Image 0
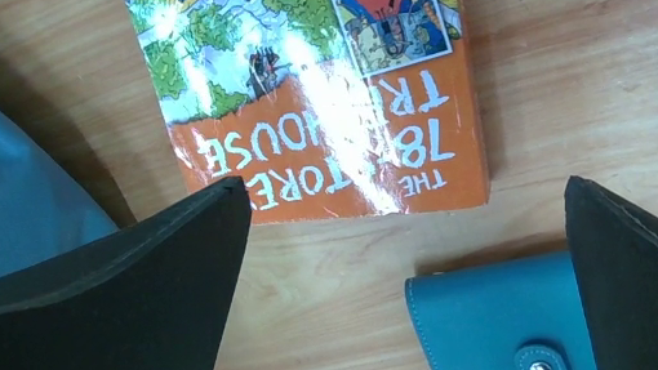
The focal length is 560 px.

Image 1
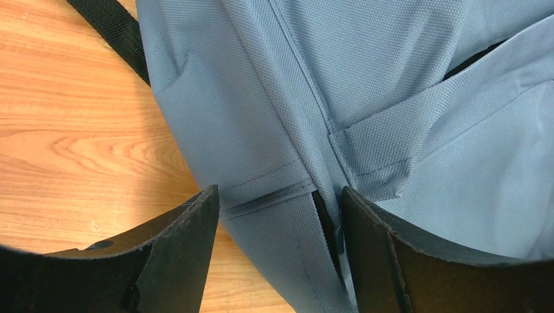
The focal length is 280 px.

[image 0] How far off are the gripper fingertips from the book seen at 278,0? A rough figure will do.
0.10 metres
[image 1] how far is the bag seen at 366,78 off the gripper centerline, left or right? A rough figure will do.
right by 0.04 metres
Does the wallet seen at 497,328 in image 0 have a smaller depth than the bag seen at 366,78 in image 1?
no
